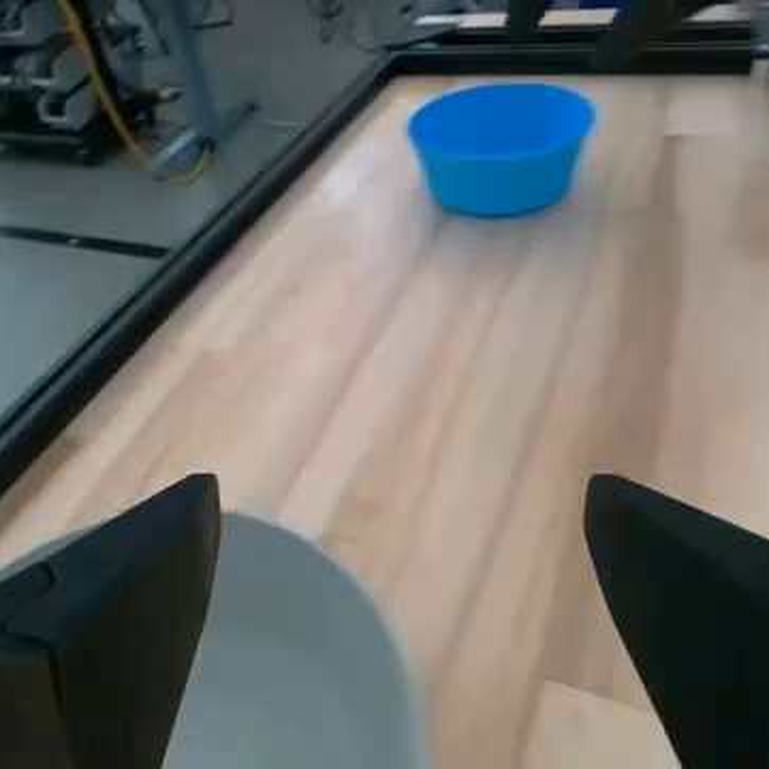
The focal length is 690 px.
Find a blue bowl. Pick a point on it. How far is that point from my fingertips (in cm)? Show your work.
Where the fingertips would meet: at (409, 511), depth ≈ 11.0 cm
Blue bowl: at (498, 135), depth ≈ 50.1 cm
Ahead = object depth - fingertip depth = 50.1 - 11.0 = 39.1 cm
Right of the fingertips ≈ 10.1 cm
Down from the fingertips ≈ -20.4 cm
Straight-line distance = √(ahead² + right² + down²) = √(39.1² + 10.1² + (-20.4)²) = 45.2 cm
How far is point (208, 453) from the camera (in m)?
0.33
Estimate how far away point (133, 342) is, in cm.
40.4
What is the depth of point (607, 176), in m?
0.50
